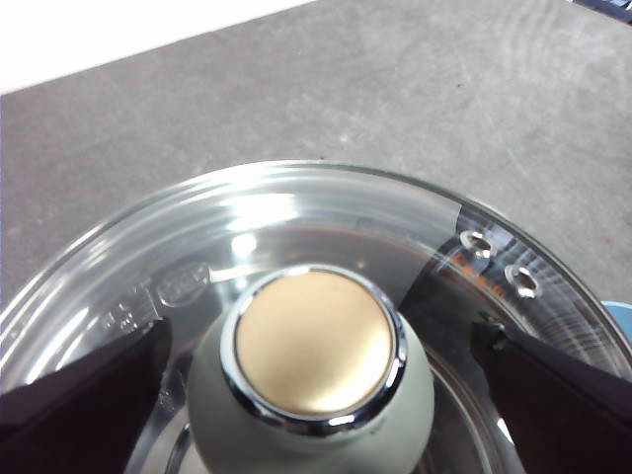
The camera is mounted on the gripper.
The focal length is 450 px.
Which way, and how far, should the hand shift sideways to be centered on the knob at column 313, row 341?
0.1 inches to the left
